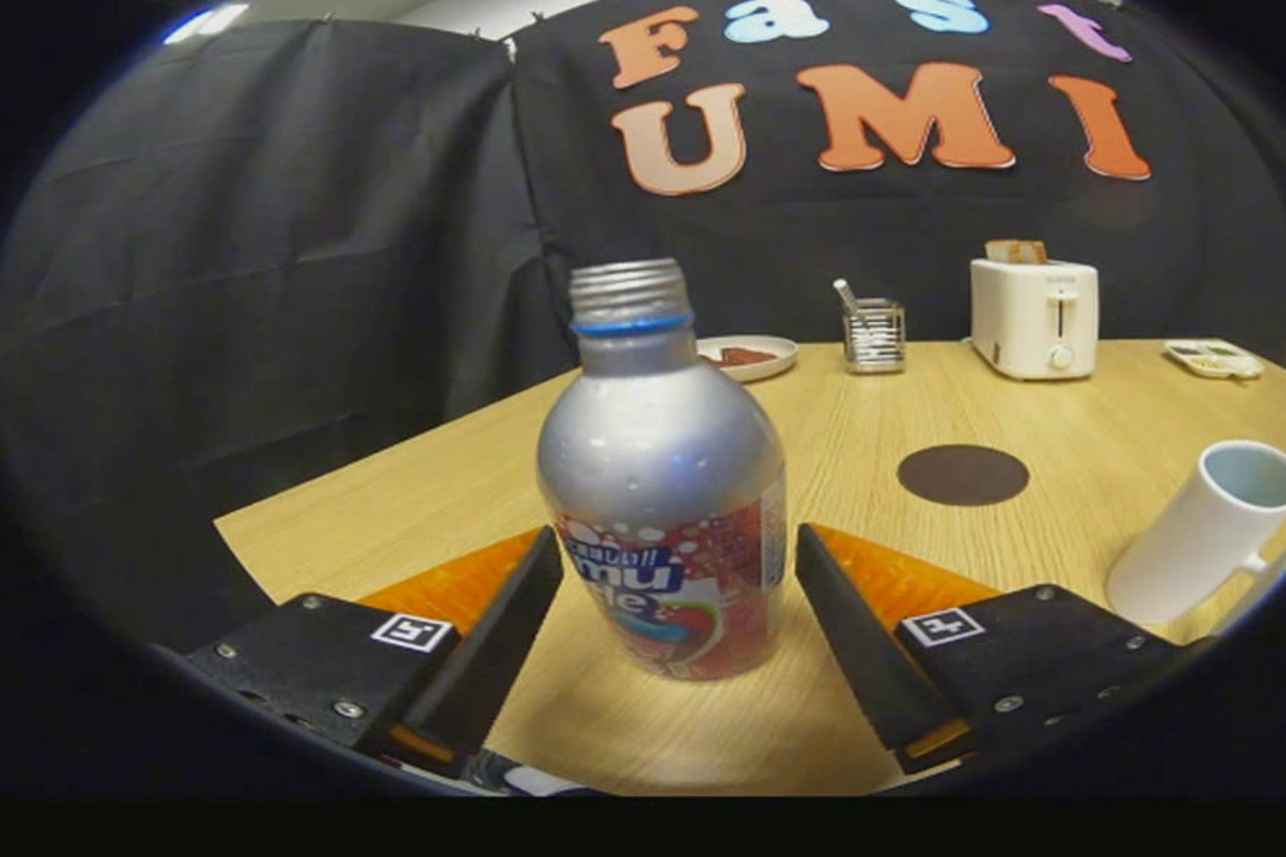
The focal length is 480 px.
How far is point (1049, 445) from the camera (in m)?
0.285
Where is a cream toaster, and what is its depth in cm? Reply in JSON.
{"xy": [1035, 298], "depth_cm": 38.5}
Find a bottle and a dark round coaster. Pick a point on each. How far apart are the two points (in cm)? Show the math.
Bottle: at (659, 440), depth ≈ 12.0 cm
Dark round coaster: at (964, 477), depth ≈ 28.1 cm
Gap across the image ≈ 22.5 cm
Depth gap = 28.1 - 12.0 = 16.1 cm
Distance = √(gap across the image² + depth gap²) = √(22.5² + 16.1²) = 27.7 cm
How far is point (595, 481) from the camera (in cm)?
11.9
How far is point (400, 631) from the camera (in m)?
0.072
